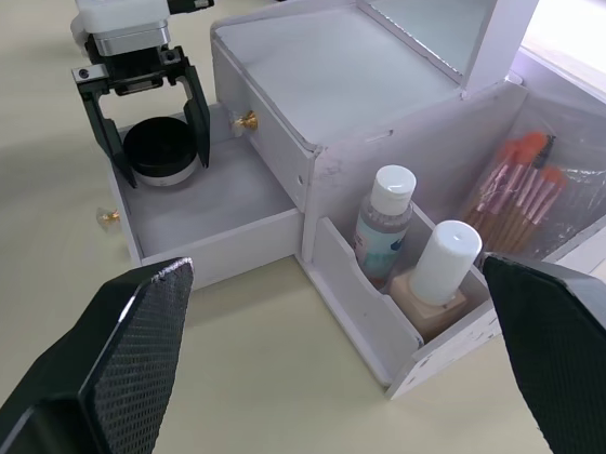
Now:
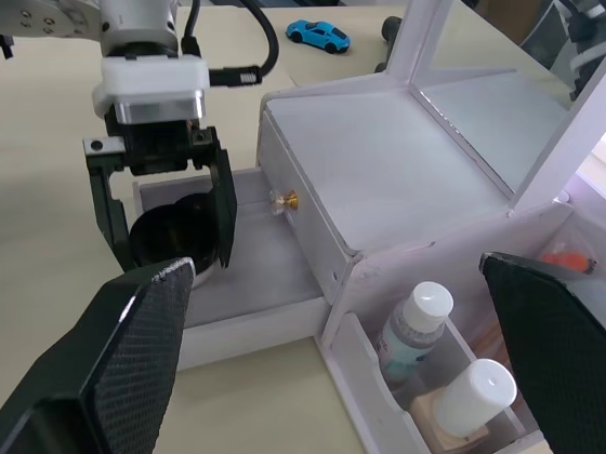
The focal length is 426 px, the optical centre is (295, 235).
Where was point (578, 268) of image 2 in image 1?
[538, 146]
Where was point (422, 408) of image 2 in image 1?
[400, 286]
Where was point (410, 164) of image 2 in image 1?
[363, 68]
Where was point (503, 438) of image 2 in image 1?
[479, 301]
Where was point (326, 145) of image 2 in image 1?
[277, 60]
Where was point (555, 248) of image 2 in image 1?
[517, 133]
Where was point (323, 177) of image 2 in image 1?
[276, 88]
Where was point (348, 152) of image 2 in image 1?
[300, 65]
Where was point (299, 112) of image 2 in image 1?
[248, 36]
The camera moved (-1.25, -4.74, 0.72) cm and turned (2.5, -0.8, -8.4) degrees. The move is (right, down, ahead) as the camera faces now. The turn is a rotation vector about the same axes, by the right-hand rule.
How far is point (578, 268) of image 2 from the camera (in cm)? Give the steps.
Match in image 1: (538, 146)
Lens distortion: small
With the camera's turn undone = (538, 146) rotated by (-2.5, 0.8, 8.4) degrees = (553, 201)
Parallax in y = 201 - 268 = -67 px
Pixels from centre = 201 - 235 = -34 px
Depth = (focal length * move down - pixels from centre * move ahead) / parallax = (426 * (-4.74) - (-34) * 0.72) / (-67) = (-2019.24 - (-24.48)) / (-67) = -1994.76 / (-67) = 29.8 cm
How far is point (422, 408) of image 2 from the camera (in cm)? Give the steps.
Match in image 1: (400, 286)
Lens distortion: small
With the camera's turn undone = (400, 286) rotated by (-2.5, 0.8, 8.4) degrees = (397, 321)
Parallax in y = 321 - 408 = -87 px
Pixels from centre = 321 - 235 = 86 px
Depth = (focal length * move down - pixels from centre * move ahead) / parallax = (426 * (-4.74) - 86 * 0.72) / (-87) = (-2019.24 - 61.92) / (-87) = -2081.16 / (-87) = 23.9 cm
